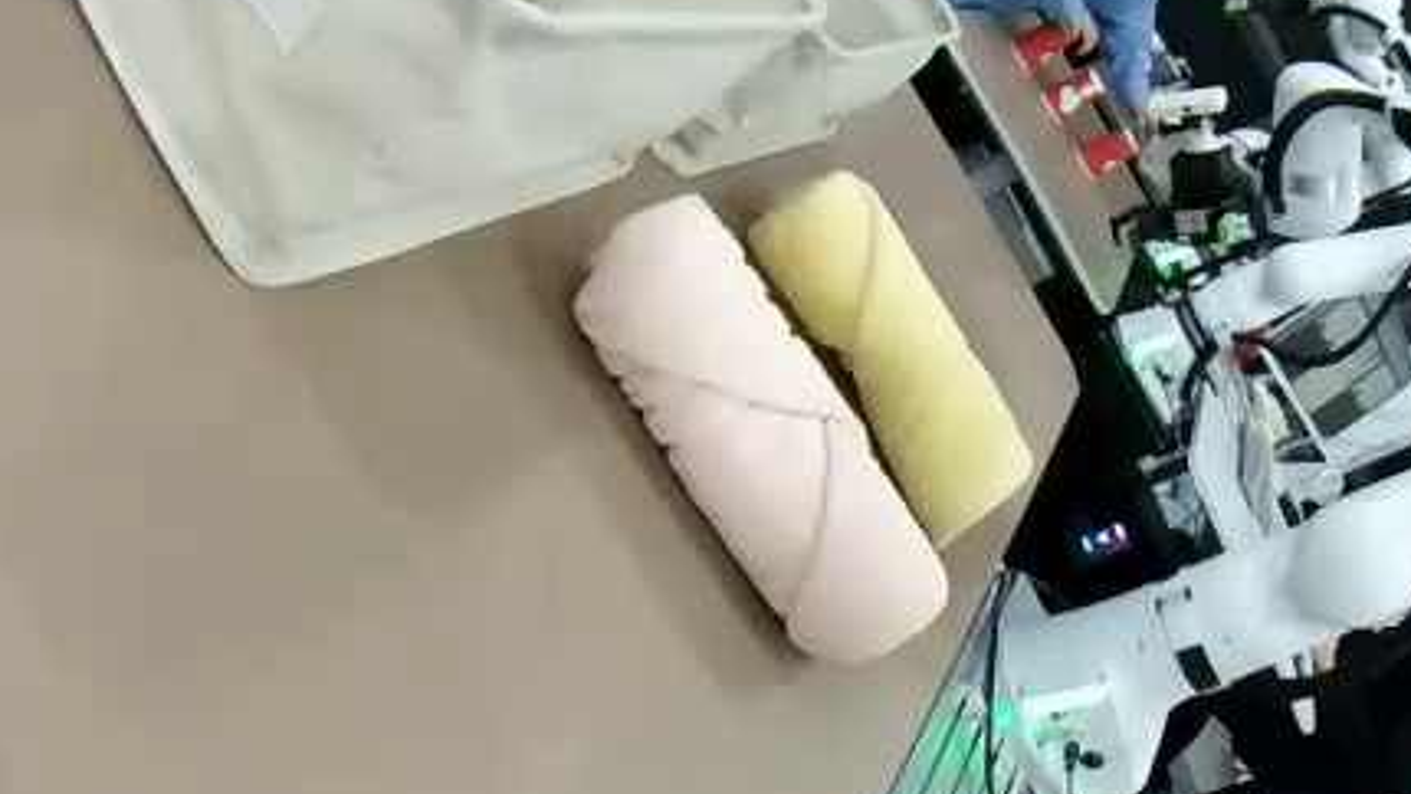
How much is the width of the white terry towel at (739, 405)?
77 millimeters
Which is at less depth: the white terry towel at (739, 405) or the pale yellow towel at (835, 250)?
the white terry towel
Whats the length of the pale yellow towel at (835, 250)
203 millimeters
Can you tell whether the pale yellow towel at (835, 250) is broader than 30 millimeters? Write 1 for yes and 0 for no.
1
From end to end, how long is the white terry towel at (739, 405)?
210 millimeters
